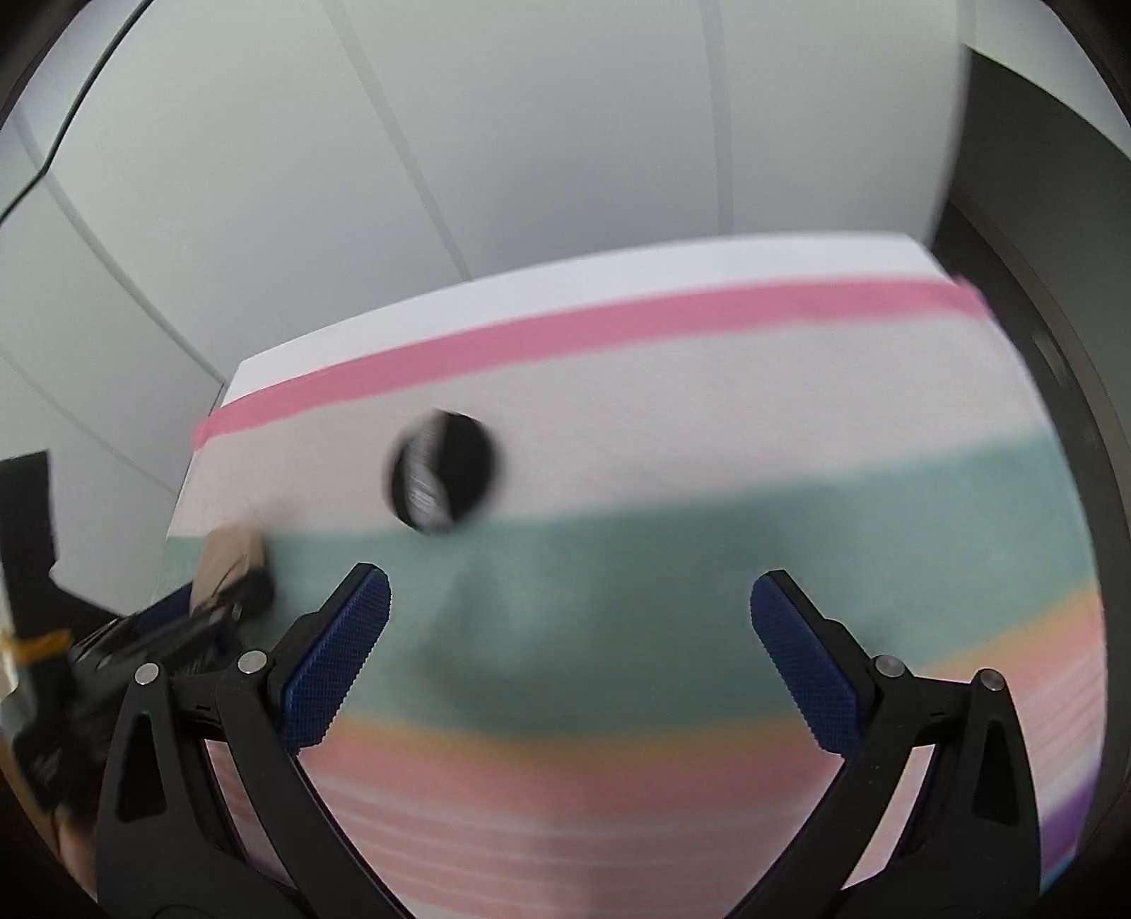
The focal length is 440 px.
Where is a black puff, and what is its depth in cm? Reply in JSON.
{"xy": [444, 471], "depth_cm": 17.4}
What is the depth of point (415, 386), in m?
0.225
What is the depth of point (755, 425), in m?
0.170
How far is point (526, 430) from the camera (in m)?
0.193
